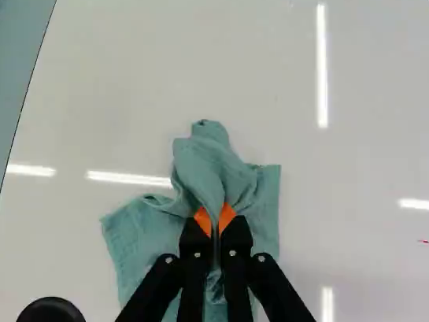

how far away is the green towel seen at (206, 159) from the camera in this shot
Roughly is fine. The depth is 195 millimeters.
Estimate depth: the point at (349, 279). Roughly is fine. Maybe 189 millimeters.
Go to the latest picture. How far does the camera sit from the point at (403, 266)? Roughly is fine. 192 millimeters from the camera.
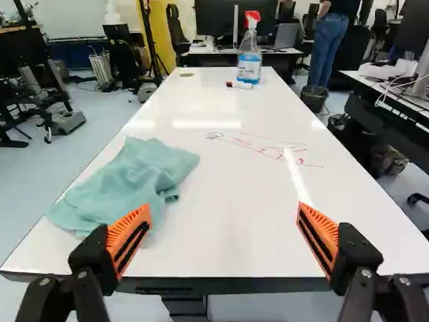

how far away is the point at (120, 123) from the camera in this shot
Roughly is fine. Approximately 2372 millimeters.
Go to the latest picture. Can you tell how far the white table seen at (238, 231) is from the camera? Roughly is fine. I'd estimate 263 millimeters.
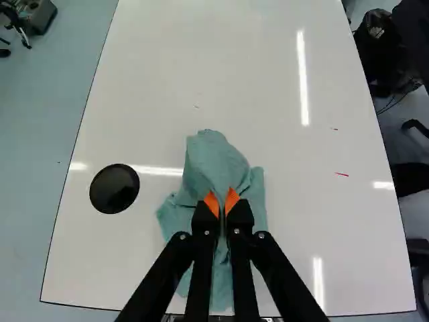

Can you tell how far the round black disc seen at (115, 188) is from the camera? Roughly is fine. Approximately 276 millimeters.
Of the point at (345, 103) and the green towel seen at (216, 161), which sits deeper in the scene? the point at (345, 103)
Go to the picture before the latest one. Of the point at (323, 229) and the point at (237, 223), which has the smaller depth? The point at (323, 229), I think.
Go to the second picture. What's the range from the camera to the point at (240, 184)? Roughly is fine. About 344 millimeters.
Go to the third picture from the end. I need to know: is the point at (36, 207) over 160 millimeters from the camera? Yes
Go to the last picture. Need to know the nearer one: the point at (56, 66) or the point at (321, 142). Pretty sure it's the point at (321, 142).
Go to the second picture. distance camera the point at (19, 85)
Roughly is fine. Close to 2087 millimeters.
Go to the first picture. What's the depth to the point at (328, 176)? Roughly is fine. I'd estimate 222 millimeters.
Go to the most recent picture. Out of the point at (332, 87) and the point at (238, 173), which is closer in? The point at (238, 173) is in front.
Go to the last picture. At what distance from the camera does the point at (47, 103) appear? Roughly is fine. Around 1246 millimeters.
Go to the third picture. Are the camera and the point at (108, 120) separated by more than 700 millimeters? No
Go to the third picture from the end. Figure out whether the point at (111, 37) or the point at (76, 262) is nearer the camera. The point at (76, 262) is the nearer one.
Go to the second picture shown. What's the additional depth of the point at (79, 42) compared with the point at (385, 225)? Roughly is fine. The point at (79, 42) sits 3852 millimeters further back.
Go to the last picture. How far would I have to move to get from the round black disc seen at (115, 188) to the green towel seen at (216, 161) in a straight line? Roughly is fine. Straight line: 206 millimeters.
